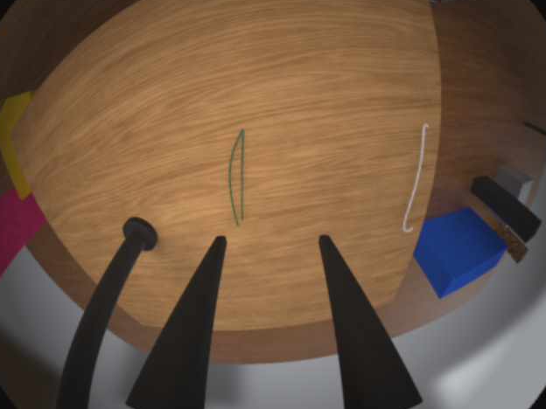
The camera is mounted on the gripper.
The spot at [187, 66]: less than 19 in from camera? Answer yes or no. Yes.
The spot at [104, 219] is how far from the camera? 15.1 in.
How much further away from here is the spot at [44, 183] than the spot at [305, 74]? 2.3 in.
